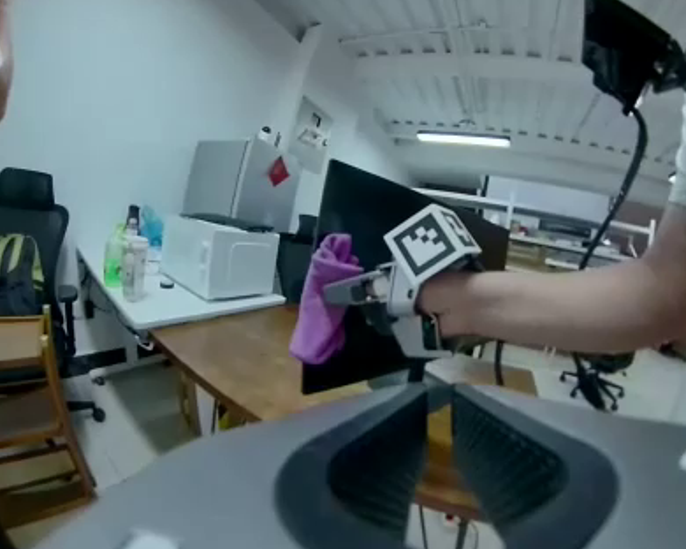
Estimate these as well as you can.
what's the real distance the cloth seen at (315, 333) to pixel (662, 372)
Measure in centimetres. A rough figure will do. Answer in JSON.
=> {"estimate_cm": 400}
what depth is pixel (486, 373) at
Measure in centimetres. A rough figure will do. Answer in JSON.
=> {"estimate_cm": 68}
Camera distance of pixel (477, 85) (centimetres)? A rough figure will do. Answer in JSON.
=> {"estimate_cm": 210}
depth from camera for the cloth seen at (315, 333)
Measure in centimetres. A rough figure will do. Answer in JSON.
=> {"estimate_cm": 34}
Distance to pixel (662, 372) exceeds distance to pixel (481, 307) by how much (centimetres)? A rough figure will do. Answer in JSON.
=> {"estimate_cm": 133}
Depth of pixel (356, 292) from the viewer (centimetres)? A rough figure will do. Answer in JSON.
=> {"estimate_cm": 31}
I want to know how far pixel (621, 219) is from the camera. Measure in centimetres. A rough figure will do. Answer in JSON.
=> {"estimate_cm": 253}
